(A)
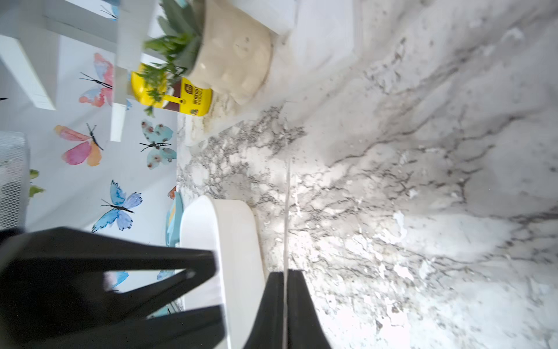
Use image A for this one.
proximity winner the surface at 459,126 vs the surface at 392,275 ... surface at 459,126
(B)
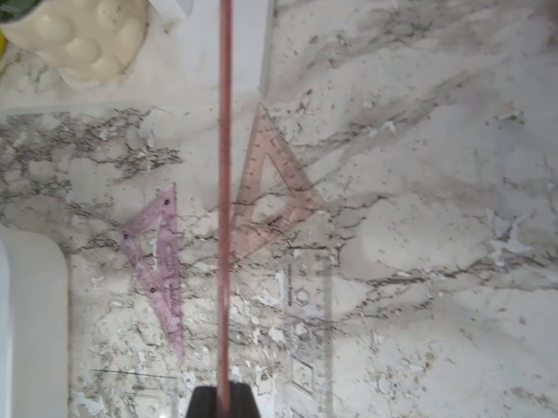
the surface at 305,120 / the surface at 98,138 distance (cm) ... 19.0
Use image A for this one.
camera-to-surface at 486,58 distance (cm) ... 11.4
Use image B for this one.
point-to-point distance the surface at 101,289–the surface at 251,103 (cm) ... 19.4
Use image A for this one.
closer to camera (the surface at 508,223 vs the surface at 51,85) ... surface at 508,223
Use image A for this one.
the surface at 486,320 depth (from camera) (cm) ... 11.1
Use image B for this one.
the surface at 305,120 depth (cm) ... 24.4
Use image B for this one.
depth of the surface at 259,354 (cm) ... 23.0
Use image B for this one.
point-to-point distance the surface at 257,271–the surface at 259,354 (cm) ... 5.3
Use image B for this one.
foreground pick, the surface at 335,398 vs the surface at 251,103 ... surface at 335,398
